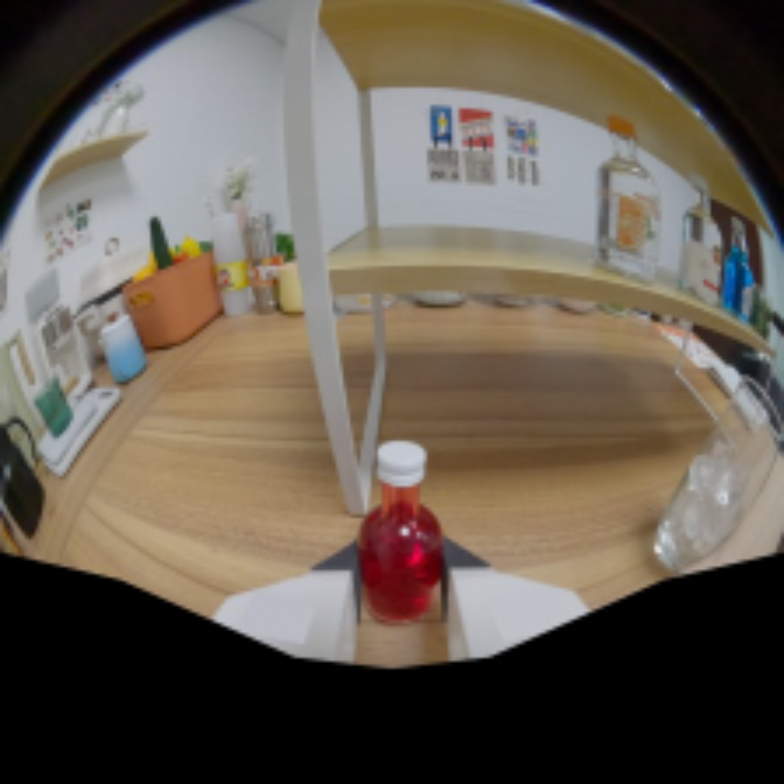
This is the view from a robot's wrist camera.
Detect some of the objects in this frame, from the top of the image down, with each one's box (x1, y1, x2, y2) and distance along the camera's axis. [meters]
white flower: [224, 158, 256, 200], 0.891 m
clear glass bottle: [248, 214, 276, 315], 0.461 m
wooden shelf: [329, 228, 774, 357], 0.110 m
brown storage basket: [122, 252, 224, 350], 0.421 m
yellow cup: [276, 262, 304, 315], 0.489 m

